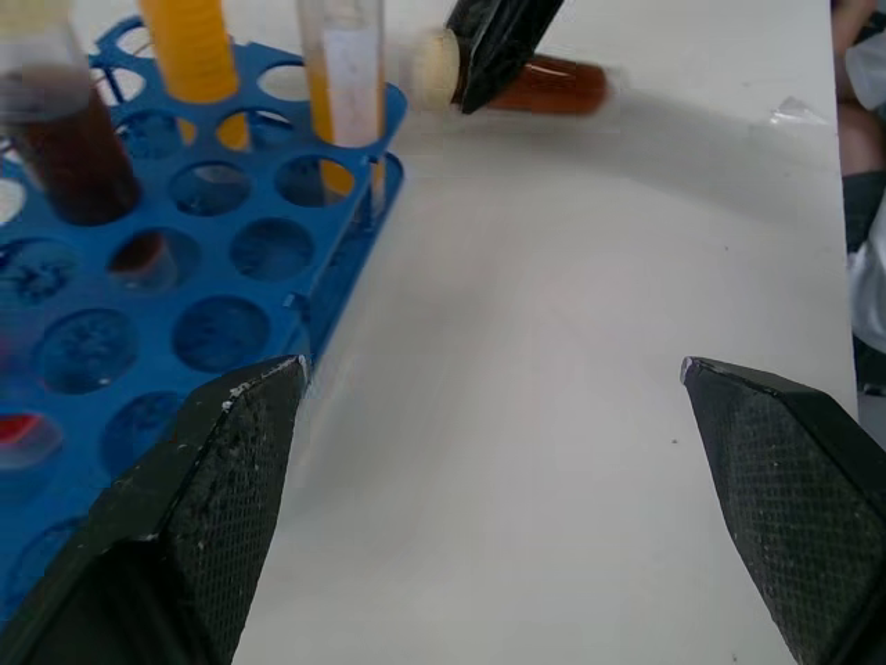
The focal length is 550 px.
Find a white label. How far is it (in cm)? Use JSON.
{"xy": [352, 49], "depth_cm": 18.2}
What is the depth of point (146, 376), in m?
0.151
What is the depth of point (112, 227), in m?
0.177
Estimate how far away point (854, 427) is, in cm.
6.8
